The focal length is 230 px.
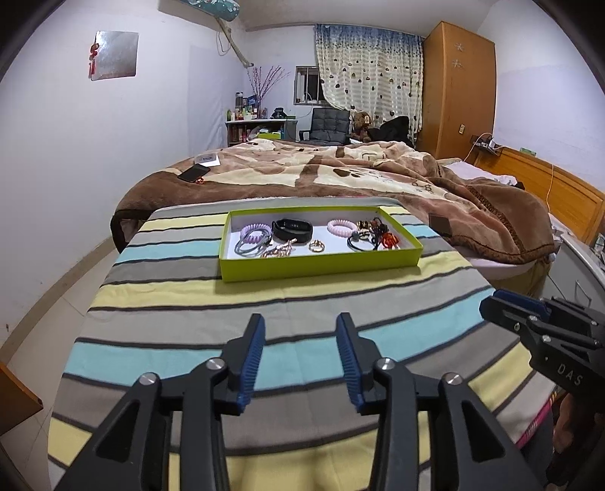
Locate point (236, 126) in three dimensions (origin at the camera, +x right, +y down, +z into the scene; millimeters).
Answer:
(-738, -1568, 2342)

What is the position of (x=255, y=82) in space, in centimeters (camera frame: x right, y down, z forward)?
(-54.5, -222.5, 225.2)

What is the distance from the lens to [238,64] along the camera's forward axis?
202.1 centimetres

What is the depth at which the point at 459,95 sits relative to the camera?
1249 millimetres

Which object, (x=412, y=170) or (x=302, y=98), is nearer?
(x=412, y=170)

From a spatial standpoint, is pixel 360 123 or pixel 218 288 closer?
pixel 218 288

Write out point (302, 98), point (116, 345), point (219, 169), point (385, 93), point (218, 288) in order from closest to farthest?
point (116, 345), point (218, 288), point (219, 169), point (385, 93), point (302, 98)

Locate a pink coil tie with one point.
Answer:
(342, 227)

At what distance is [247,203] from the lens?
483mm

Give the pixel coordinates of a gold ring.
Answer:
(316,246)

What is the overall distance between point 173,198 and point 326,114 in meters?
2.26

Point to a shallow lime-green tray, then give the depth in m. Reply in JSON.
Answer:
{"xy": [321, 265], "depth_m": 0.283}

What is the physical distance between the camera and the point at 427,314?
0.24 meters

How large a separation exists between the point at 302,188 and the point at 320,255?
1.822 feet

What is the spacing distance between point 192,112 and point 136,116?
687 millimetres

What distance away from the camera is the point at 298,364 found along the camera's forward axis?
0.19 m

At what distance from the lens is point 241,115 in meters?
2.29

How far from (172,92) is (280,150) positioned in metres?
1.14

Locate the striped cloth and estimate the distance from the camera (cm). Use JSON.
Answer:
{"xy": [189, 302], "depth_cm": 24.0}

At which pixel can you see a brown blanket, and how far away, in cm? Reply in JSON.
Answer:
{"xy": [340, 170], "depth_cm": 94.1}

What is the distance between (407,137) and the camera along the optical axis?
84.91 inches

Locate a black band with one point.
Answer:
(292, 229)

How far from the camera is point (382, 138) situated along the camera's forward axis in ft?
6.79
